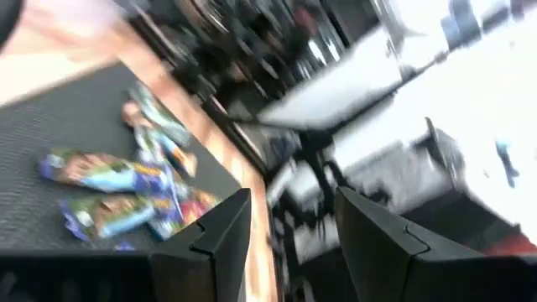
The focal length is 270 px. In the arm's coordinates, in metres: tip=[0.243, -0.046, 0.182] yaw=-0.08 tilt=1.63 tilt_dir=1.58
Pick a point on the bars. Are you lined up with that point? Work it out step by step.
Bars: at (117, 189)
Spot straight below the gripper: below the picture
Gap right in the picture ≈ -0.048 m
Gap up in the picture ≈ 0.164 m
Picture right, in the arm's axes = (cos(yaw), sin(yaw)) = (cos(-0.08), sin(-0.08)) = (0.997, -0.080)
Picture up, in the arm's axes = (-sin(yaw), cos(yaw)) = (0.080, 0.997)
Move = gap right × picture right + gap up × picture up = -0.048 × (0.997, -0.080) + 0.164 × (0.080, 0.997) = (-0.035, 0.167) m
Goal = tip + move = (0.243, -0.046) + (-0.035, 0.167) = (0.208, 0.121) m
Length of the move = √((-0.035)² + 0.167²) = 0.171 m
Lined up (within 0.02 m)? 0.171 ≥ 0.02, so no
